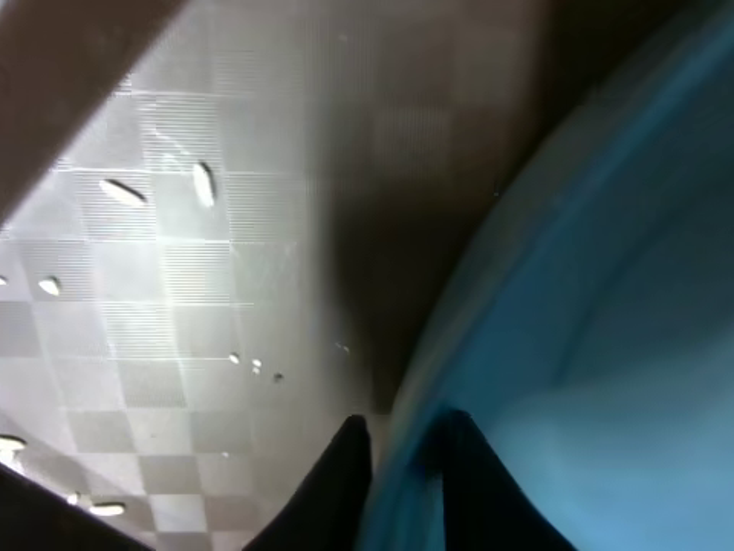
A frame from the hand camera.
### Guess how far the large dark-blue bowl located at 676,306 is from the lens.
0.094m

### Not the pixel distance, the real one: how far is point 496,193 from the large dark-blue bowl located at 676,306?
0.043m

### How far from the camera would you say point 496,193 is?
0.088m

